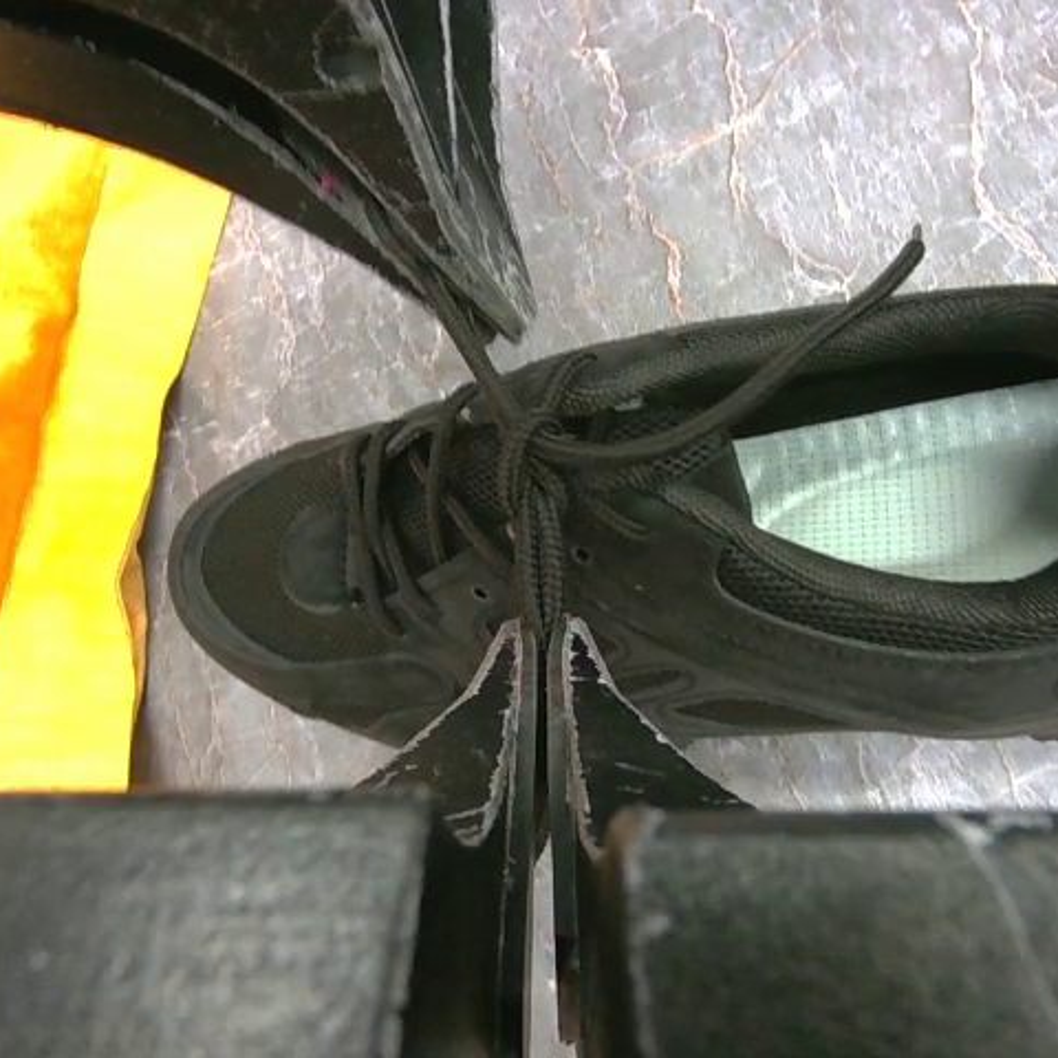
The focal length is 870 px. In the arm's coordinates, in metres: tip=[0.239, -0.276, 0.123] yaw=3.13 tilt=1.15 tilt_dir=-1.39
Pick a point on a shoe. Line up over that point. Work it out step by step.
Shoe: pixel (953, 512)
Going straight down, the gripper lands at: (706, 678)
Offset right in the image ≈ 0.069 m
Offset up in the image ≈ 0.031 m
Image right, in the arm's axes = (cos(yaw), sin(yaw)) = (cos(3.13), sin(3.13)) = (-1.000, 0.012)
Image up, in the arm's axes = (-sin(yaw), cos(yaw)) = (-0.012, -1.000)
Move = offset right × image right + offset up × image up = 0.069 × (-1.000, 0.012) + 0.031 × (-0.012, -1.000) = (-0.069, -0.030) m
New position = tip + move = (0.239, -0.276) + (-0.069, -0.030) = (0.170, -0.306) m
Distance to move = √((-0.069)² + (-0.030)²) = 0.075 m
Lined up to begin with (within 0.02 m)? 0.075 ≥ 0.02, so no
